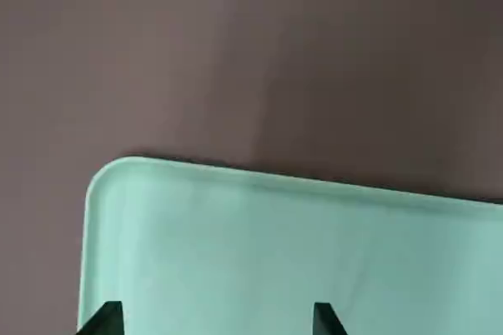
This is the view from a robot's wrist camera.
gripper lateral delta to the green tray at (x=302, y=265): right: 5.3 centimetres
